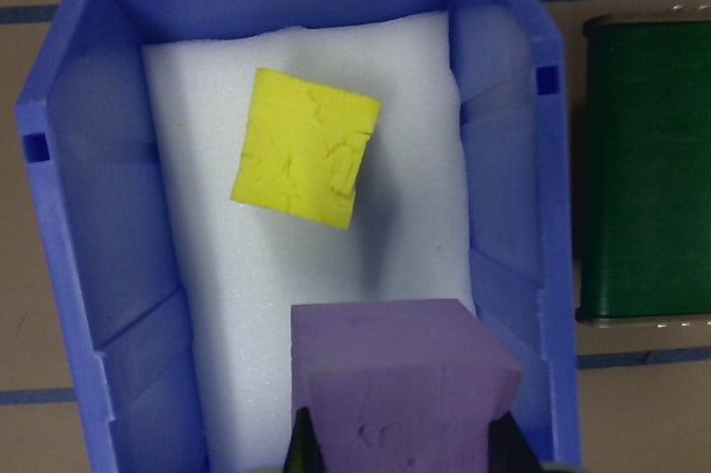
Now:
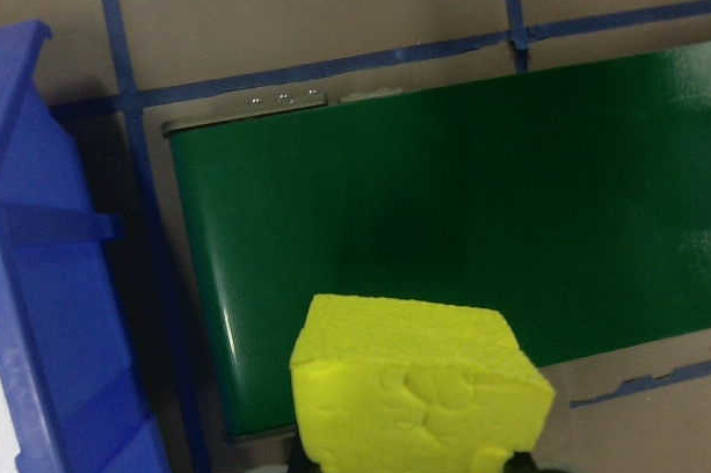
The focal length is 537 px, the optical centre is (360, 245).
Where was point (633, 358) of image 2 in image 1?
out of view
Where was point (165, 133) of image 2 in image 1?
[595, 26]
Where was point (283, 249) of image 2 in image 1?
[678, 155]
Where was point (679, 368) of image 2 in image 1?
out of view
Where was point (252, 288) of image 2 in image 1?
[643, 186]
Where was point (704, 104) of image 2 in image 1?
out of view
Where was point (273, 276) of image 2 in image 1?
[664, 178]
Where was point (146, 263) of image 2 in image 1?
hidden
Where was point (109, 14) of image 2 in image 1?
out of view
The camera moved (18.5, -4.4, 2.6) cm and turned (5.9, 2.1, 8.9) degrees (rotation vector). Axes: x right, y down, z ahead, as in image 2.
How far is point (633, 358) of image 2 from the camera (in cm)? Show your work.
Match in image 1: out of view, so can't triangulate
Estimated depth ≈ 35.3 cm
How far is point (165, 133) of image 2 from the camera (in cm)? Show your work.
Match in image 1: (595, 26)
Lens distortion: small
Corrected for the turn = (595, 26) rotated by (-5.9, -2.1, -8.9) degrees = (533, 60)
Shift in x = 533 − 165 = 368 px
Pixels from centre = 533 − 360 = 173 px
Depth = (focal length × move right − pixels from centre × move ahead) ÷ shift = (537 × 18.5 − 173 × 2.6) ÷ 368 = (9934.5 − 449.8) ÷ 368 = 9484.7 ÷ 368 = 25.8 cm
